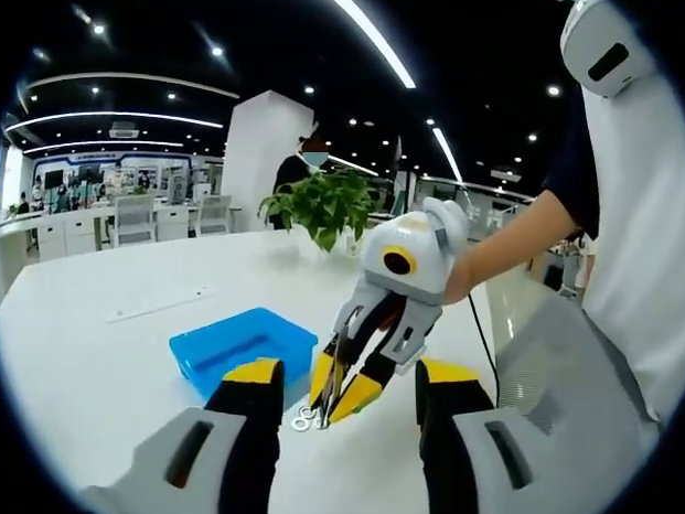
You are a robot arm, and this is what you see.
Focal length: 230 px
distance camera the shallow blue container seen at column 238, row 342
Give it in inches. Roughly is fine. 12 inches.
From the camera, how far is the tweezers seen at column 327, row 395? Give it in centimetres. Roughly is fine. Approximately 16 centimetres.
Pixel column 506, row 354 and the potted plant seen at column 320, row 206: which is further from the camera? The potted plant seen at column 320, row 206, by depth.
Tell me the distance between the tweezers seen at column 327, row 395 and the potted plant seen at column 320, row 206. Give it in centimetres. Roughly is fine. About 63 centimetres, straight-line.
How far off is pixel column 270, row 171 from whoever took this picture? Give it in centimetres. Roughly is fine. Somewhere near 299 centimetres.
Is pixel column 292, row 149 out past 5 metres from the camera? No
